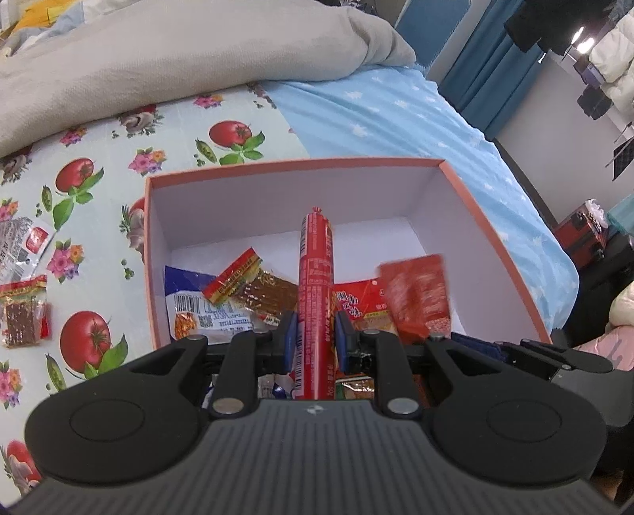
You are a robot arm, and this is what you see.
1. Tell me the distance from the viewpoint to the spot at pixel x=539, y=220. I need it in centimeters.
57.8
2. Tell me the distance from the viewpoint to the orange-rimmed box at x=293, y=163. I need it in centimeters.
26.4
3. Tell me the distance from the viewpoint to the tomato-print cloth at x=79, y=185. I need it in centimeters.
30.5
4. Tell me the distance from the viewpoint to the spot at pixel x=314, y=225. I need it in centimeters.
18.4
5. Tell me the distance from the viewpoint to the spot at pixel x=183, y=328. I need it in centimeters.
21.9
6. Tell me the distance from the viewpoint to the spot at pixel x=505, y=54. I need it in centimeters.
140.2
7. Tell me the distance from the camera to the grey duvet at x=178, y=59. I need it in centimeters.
38.5
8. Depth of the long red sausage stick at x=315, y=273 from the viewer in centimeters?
16.2
